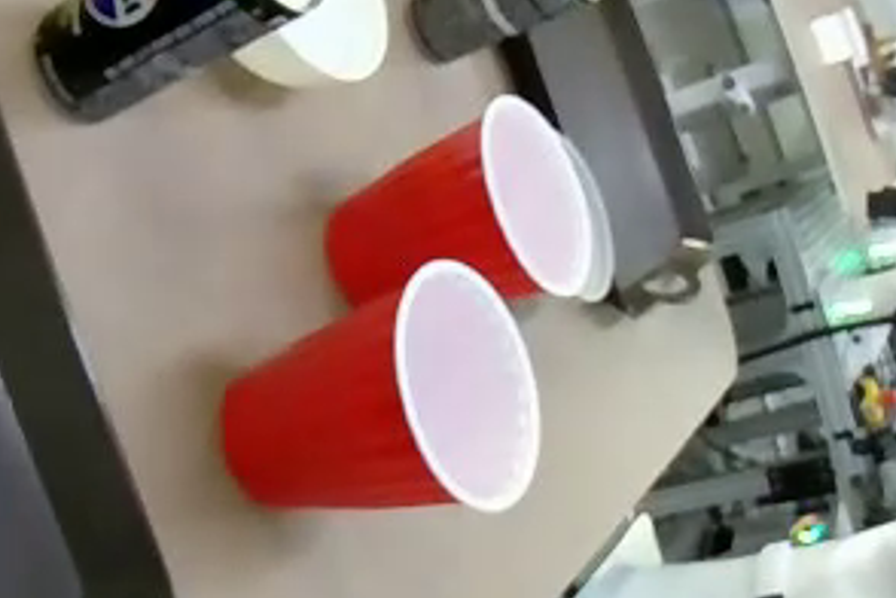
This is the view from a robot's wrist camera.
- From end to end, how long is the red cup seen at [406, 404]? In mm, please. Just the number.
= 127
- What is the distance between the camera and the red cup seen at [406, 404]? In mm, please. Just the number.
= 396
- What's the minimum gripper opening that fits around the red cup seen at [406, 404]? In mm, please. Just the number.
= 81
